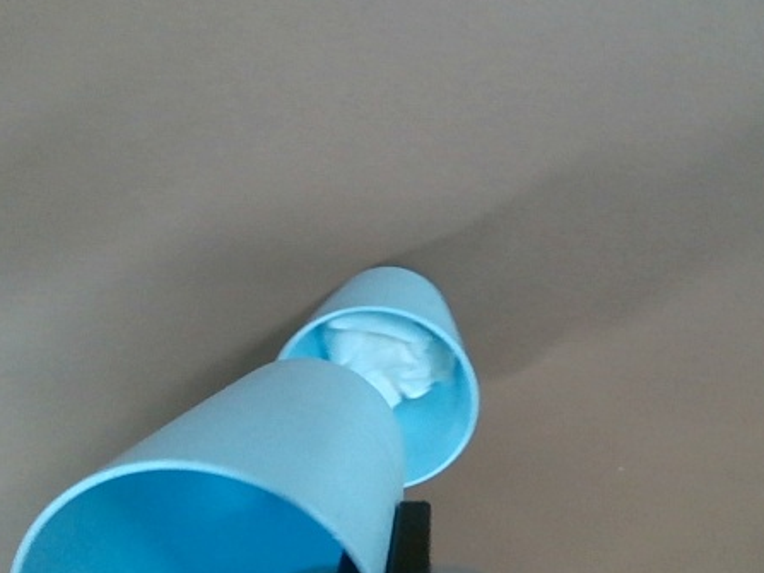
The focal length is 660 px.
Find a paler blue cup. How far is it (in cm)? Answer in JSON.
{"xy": [276, 478], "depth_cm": 12.1}
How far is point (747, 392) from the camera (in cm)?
32.8
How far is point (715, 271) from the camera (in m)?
0.308
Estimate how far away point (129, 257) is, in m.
0.309
